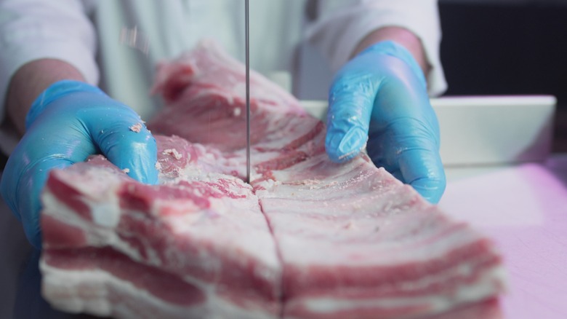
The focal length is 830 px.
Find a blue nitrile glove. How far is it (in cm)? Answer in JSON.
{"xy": [387, 118], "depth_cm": 85.2}
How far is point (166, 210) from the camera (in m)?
0.624
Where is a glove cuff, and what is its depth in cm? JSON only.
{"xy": [56, 95], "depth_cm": 87.4}
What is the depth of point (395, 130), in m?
0.836
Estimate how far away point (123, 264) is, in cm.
62.8
